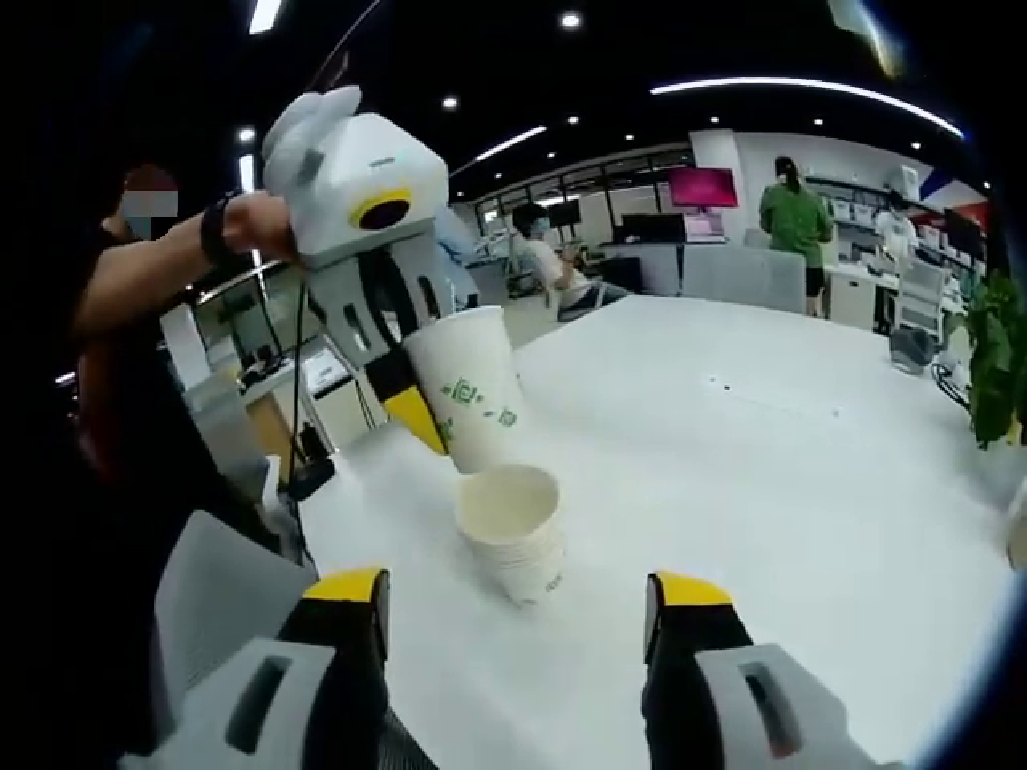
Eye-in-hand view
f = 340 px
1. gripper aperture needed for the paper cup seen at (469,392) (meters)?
Approximately 0.051 meters.
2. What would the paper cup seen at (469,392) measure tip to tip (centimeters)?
Approximately 8.6 centimeters.
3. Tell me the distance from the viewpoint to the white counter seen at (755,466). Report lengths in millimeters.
Approximately 318 millimeters.
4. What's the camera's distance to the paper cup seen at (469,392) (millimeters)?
Approximately 177 millimeters.
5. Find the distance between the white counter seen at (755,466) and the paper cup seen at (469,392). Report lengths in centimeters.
Approximately 34.1 centimeters.
